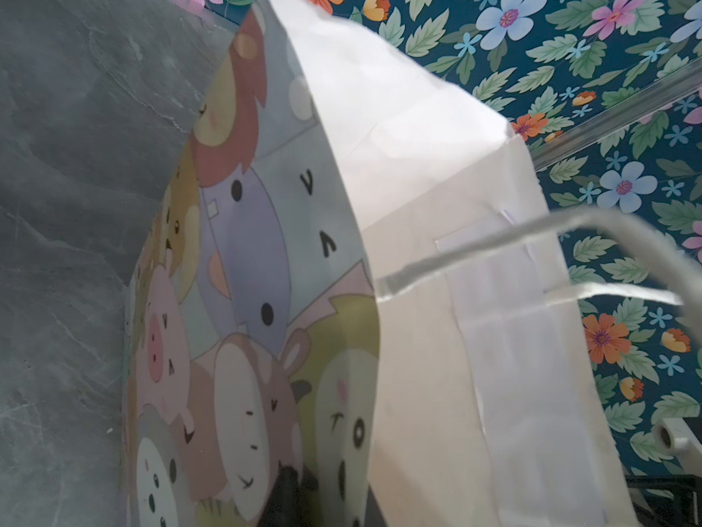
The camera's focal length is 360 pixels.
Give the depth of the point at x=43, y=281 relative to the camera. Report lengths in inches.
Approx. 9.8 inches
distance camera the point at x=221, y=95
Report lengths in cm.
Approx. 11.2 centimetres
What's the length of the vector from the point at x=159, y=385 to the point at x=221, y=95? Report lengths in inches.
Approx. 4.7 inches
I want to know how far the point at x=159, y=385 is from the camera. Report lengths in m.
Approx. 0.156 metres
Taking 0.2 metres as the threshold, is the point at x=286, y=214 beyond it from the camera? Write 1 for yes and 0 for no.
0
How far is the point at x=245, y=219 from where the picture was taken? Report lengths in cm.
Approx. 10.2 centimetres
